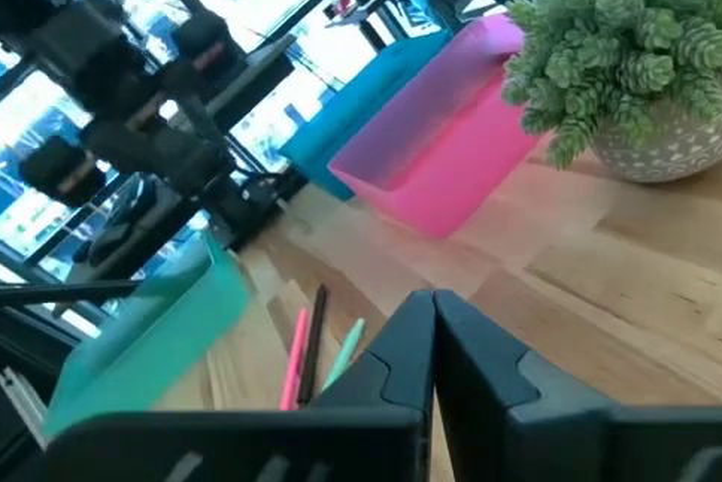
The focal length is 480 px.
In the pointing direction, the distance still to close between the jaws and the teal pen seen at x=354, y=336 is 24.0 cm.
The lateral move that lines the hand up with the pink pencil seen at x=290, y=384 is 9.6 cm left.
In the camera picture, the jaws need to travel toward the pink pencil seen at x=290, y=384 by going down.
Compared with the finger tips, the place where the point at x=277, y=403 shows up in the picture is lower.
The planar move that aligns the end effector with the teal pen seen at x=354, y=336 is 4.1 cm left and 16.7 cm down.
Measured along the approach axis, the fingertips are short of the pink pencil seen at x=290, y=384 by 23.6 cm.
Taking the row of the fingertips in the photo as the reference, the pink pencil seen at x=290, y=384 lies below it.
